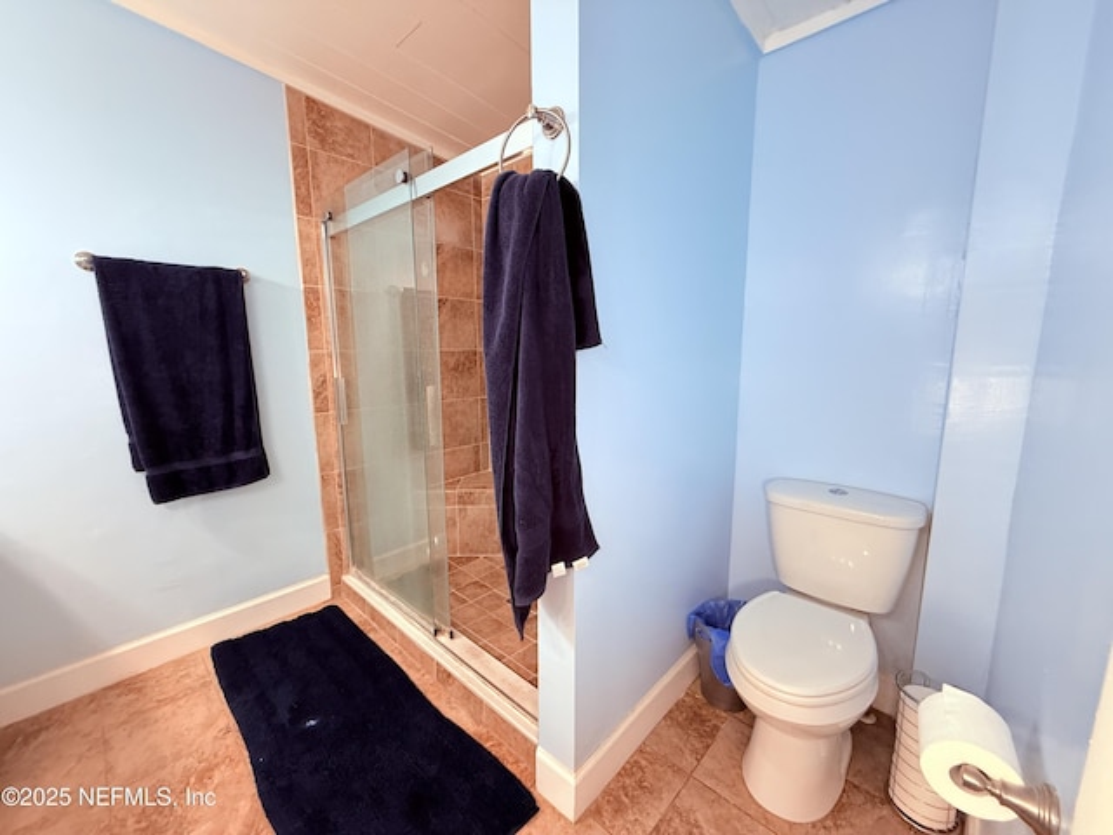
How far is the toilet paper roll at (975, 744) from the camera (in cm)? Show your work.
Edges: (947, 685), (985, 820)
Physical span: about 15.2 cm
Span in pixels = sqrt((985 - 947)^2 + (820 - 685)^2) = 140 px
Focal length: about 440 px
Depth = focal length * physical span / span in pixels = 440 * 15.2 / 140 = 47.8 cm
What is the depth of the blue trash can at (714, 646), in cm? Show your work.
Edges: (720, 598), (720, 710)
Physical span: about 38.5 cm
Span in pixels = 710 - 598 = 112 px
Depth = focal length * physical span / span in pixels = 440 * 38.5 / 112 = 151.2 cm
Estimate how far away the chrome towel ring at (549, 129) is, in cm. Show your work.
Edges: (500, 144), (572, 144)
Physical span: about 15.2 cm
Span in pixels = 572 - 500 = 72 px
Depth = focal length * physical span / span in pixels = 440 * 15.2 / 72 = 92.9 cm
